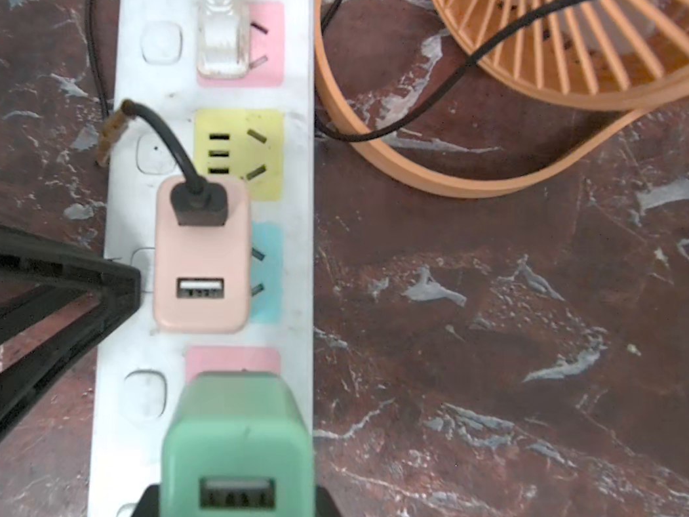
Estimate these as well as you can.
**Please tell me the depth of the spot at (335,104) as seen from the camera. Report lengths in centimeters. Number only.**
19.2

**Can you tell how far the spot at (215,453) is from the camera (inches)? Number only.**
2.7

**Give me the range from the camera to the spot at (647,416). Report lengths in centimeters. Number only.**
21.8

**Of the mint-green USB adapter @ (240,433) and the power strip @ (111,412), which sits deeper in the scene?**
power strip

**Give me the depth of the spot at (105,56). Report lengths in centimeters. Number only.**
18.6

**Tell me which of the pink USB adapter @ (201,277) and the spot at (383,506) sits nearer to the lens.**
pink USB adapter @ (201,277)

